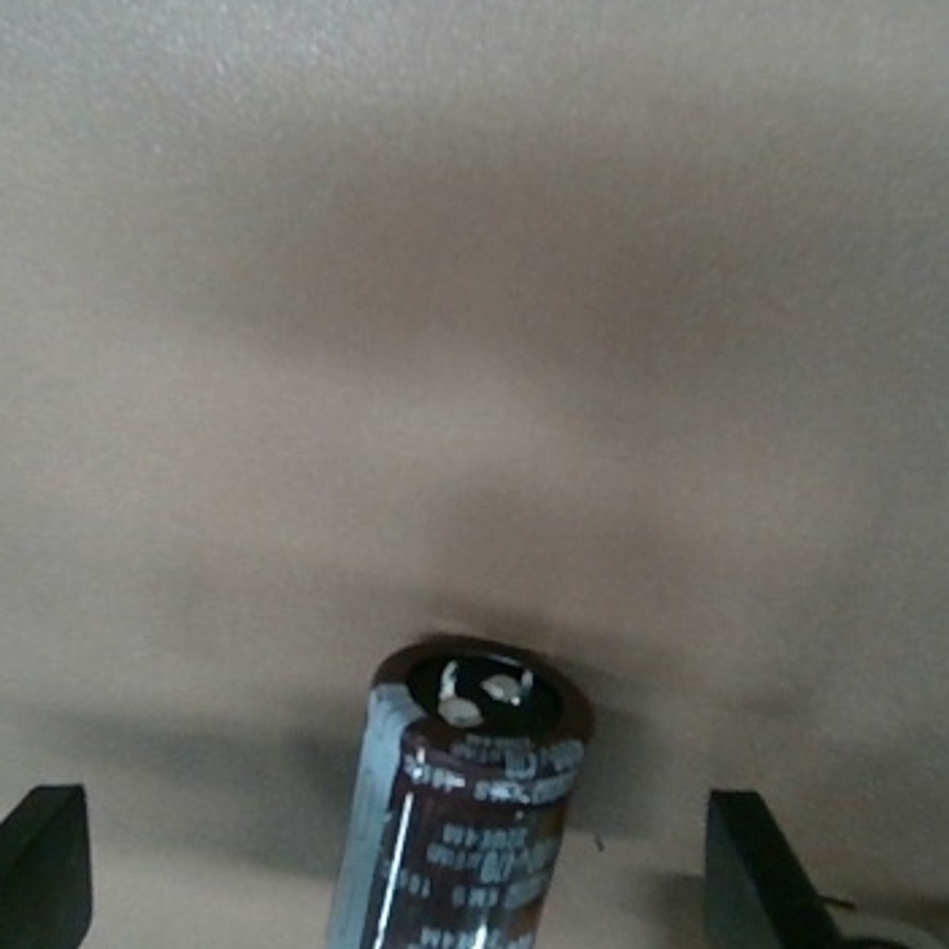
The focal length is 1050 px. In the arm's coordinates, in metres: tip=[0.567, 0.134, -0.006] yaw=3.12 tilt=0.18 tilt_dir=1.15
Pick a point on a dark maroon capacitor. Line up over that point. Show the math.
Dark maroon capacitor: pixel (474, 736)
Where the gripper would land: (397, 848)
Gap right in the image ≈ 0.014 m
Gap up in the image ≈ 0.032 m
Image right, in the arm's axes = (cos(yaw), sin(yaw)) = (cos(3.12), sin(3.12)) = (-1.000, 0.022)
Image up, in the arm's axes = (-sin(yaw), cos(yaw)) = (-0.022, -1.000)
Move = gap right · image right + gap up · image up = 0.014 · (-1.000, 0.022) + 0.032 · (-0.022, -1.000) = (-0.015, -0.032) m
Target = tip + move = (0.567, 0.134) + (-0.015, -0.032) = (0.552, 0.102) m
Distance to move = √((-0.015)² + (-0.032)²) = 0.035 m
Lined up before moving (within 0.02 m)? 0.035 ≥ 0.02, so no
